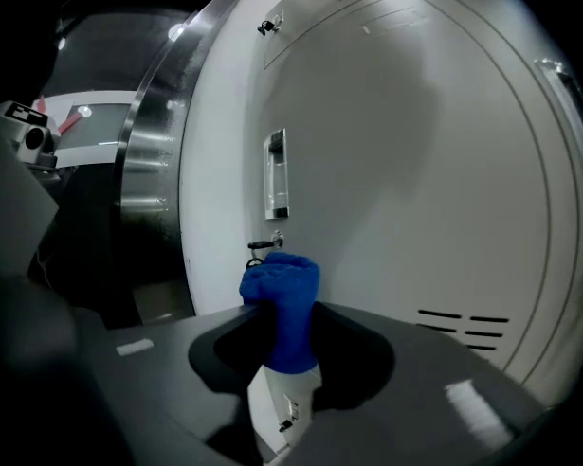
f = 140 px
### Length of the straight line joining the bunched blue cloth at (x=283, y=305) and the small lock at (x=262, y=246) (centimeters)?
Best guess: 7 cm.

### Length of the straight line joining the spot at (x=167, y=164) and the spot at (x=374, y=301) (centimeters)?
Best guess: 27 cm.

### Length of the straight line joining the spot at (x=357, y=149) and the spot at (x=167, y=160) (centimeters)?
Best guess: 22 cm.

